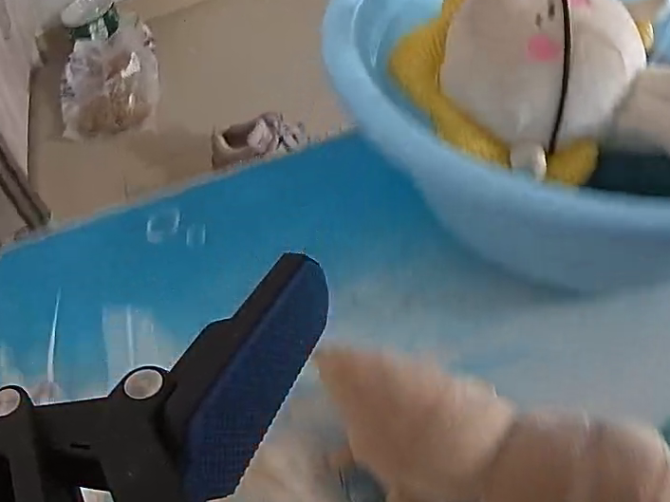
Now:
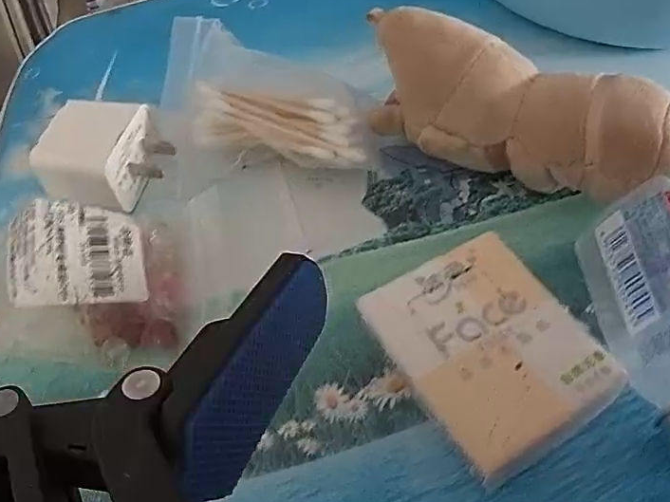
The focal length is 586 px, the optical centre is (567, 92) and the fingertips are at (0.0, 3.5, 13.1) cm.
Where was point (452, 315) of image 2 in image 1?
out of view
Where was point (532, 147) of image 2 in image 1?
out of view
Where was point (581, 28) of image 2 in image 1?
[562, 278]
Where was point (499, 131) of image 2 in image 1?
[473, 498]
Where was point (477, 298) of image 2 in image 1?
out of view
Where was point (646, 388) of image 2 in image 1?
out of view
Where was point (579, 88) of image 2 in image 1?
[561, 455]
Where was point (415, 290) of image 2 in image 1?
out of view
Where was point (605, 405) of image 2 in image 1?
out of view
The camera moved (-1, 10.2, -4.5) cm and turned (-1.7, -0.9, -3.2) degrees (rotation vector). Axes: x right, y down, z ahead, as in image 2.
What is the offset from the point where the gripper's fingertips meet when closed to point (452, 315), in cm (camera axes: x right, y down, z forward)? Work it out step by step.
Match in image 1: out of view, so can't triangulate
Depth by eye ≈ 14.6 cm
Right of the camera ≈ -3.1 cm
Down from the camera ≈ 6.0 cm
Offset = (right, down, depth) - fingertips = (-3.1, 6.0, 14.6) - (0.0, 3.5, 13.1) = (-3.1, 2.5, 1.5) cm
Between the fingers? no
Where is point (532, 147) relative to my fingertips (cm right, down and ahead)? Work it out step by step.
Match in image 1: out of view, so can't triangulate
Depth by eye ≈ 19.1 cm
Right of the camera = (x - centre x) * depth / focal length = (532 - 567) * 19.1 / 586 = -1.1 cm
Down from the camera = (y - centre y) * depth / focal length = (147 - 92) * 19.1 / 586 = 1.8 cm
Offset = (right, down, depth) - fingertips = (-1.1, 1.8, 19.1) - (0.0, 3.5, 13.1) = (-1.1, -1.7, 6.0) cm
Between the fingers? no
